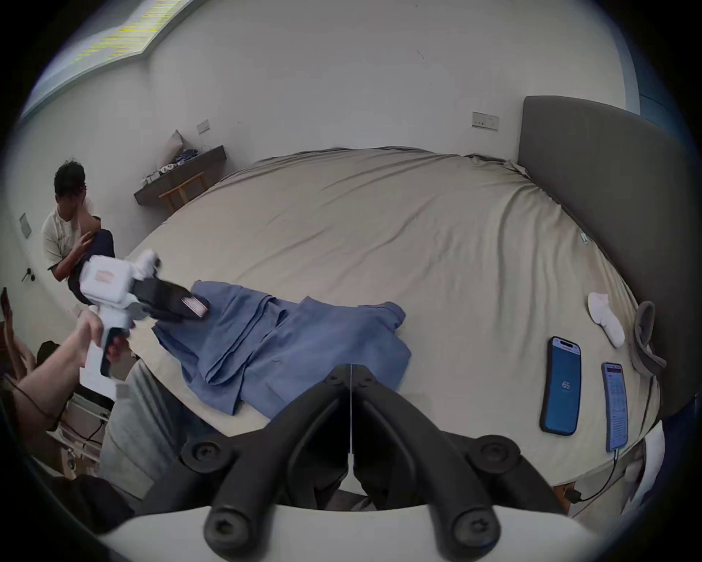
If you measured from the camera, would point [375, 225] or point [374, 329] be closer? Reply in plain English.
Point [374, 329] is closest.
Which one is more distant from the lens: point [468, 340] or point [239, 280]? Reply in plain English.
The more distant is point [239, 280].
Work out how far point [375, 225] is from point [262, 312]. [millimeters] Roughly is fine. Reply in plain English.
Straight line: 320 mm.
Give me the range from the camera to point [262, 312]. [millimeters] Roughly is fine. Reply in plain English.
291 mm from the camera.
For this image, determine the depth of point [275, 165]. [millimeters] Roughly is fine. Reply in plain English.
The camera is 1129 mm from point [275, 165].
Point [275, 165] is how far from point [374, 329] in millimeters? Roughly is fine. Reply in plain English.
Best guess: 1294 mm.
